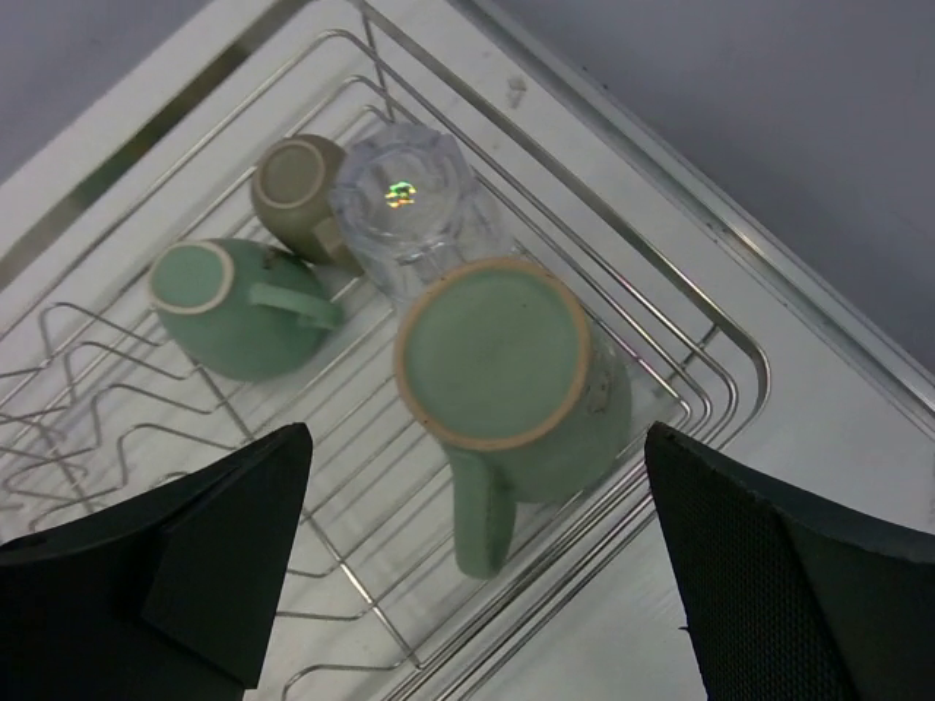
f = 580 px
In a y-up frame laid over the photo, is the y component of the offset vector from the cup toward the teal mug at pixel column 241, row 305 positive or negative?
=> negative
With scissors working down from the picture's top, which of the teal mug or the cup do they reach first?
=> the cup
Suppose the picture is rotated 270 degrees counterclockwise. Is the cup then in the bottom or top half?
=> top
